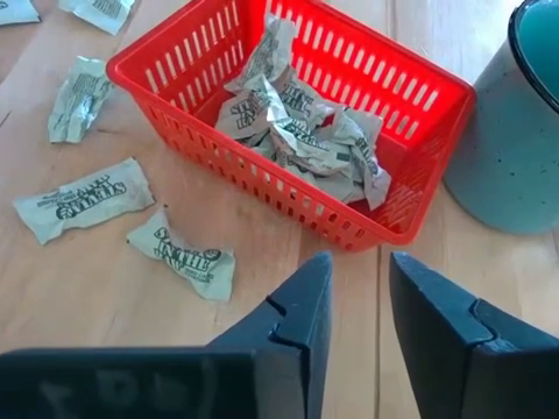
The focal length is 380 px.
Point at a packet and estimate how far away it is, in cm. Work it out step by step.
Position in the image: (108, 193)
Edges: (76, 182), (92, 225)
Span in pixels = √((92 - 76)² + (225 - 182)²) = 46 px
True span ≈ 2.3 cm
Depth = focal length · true span / span in pixels = 380 · 2.3 / 46 = 19.0 cm
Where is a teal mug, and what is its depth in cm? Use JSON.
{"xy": [546, 116], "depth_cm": 16.3}
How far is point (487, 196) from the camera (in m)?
0.219
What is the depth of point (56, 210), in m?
0.176
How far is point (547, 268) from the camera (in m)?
0.237
